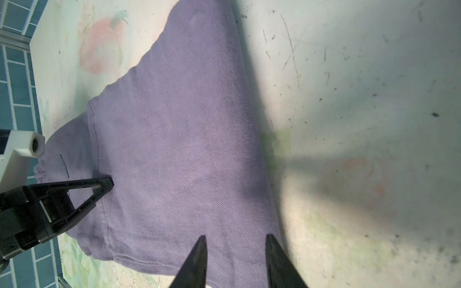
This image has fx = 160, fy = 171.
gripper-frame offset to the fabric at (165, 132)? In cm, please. left by 6.5 centimetres; up by 2.7 centimetres; forward by 9.1 centimetres
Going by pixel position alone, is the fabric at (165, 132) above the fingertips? yes
